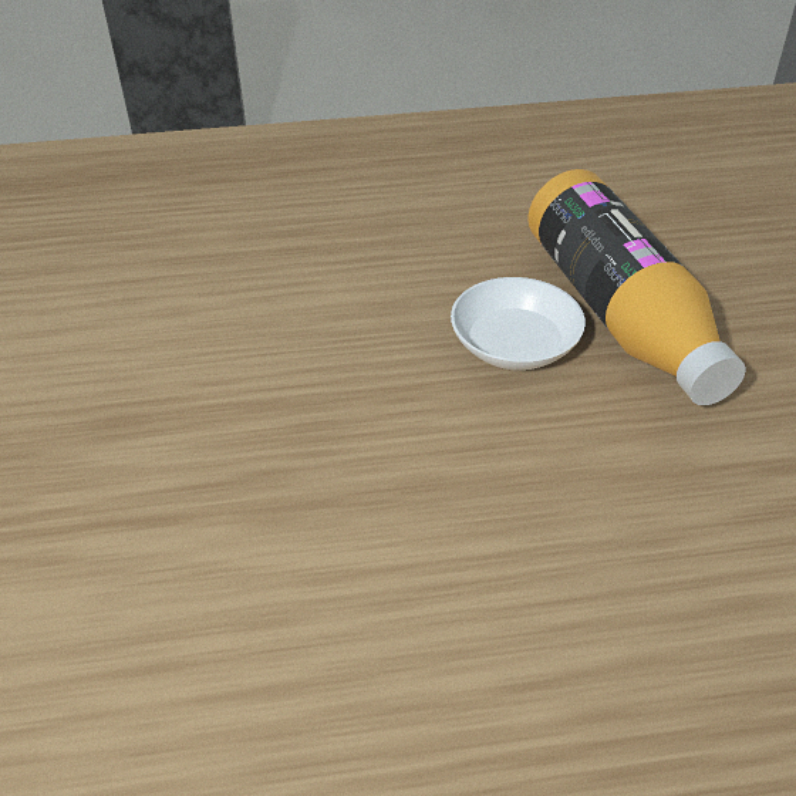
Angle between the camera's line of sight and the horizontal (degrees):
44
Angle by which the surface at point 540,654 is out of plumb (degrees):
90
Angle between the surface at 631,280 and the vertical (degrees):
53
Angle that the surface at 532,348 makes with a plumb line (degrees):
90
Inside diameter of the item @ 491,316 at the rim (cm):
7
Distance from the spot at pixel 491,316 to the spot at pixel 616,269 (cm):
8
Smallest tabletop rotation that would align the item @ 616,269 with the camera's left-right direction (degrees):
71
